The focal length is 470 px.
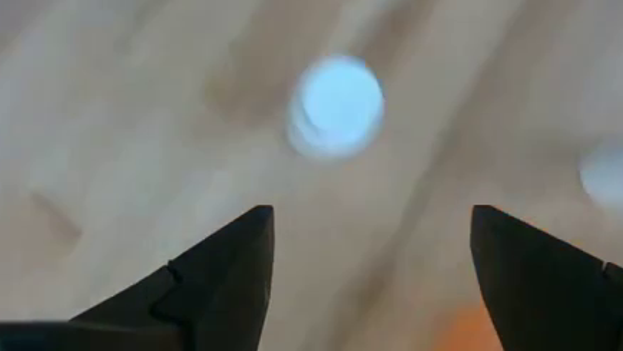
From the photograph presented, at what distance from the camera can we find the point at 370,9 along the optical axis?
28.3 centimetres

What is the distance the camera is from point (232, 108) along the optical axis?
26.8 centimetres

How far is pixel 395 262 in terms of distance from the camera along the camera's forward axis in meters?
0.28

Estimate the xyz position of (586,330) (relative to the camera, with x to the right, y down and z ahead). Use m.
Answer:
(0.040, 0.023, 0.066)

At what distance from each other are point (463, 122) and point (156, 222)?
7.50 inches

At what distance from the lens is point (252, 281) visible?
8.6 cm

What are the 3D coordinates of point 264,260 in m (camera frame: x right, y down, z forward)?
(-0.009, 0.017, 0.094)

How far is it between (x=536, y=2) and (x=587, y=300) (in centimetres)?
29.1

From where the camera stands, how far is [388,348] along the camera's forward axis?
271 mm

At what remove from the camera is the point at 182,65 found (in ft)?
0.87

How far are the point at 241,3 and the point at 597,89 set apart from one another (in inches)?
9.44

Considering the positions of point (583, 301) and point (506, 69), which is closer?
point (583, 301)

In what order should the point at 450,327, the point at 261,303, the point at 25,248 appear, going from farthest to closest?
the point at 450,327 → the point at 25,248 → the point at 261,303

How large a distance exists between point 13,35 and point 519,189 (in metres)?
0.31

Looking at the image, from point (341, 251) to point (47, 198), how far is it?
0.533 feet

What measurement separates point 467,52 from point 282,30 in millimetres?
118

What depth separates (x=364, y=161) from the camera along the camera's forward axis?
0.28 metres

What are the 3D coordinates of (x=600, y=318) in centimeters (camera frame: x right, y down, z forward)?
(4.0, 2.0, 6.3)

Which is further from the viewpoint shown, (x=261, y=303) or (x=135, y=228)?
(x=135, y=228)

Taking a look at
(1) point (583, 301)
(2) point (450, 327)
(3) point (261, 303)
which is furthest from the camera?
(2) point (450, 327)

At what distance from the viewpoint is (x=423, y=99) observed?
0.28 m

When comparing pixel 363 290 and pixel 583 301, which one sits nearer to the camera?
pixel 583 301

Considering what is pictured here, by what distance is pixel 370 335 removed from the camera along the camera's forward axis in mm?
270
